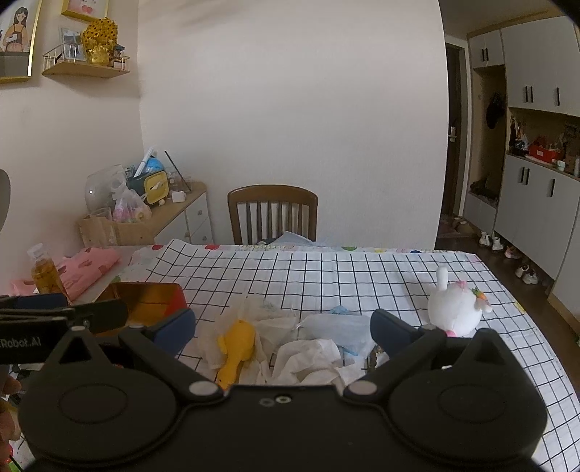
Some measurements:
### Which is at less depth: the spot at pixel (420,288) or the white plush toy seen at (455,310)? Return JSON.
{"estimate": "white plush toy seen at (455,310)"}

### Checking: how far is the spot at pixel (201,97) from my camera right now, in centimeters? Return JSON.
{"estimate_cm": 114.1}

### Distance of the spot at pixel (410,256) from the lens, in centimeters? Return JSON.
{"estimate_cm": 66.4}

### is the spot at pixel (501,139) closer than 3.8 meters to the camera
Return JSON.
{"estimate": true}

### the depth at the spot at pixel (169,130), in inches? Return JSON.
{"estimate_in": 47.9}

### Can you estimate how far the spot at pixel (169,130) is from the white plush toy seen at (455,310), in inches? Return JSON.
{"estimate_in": 55.4}

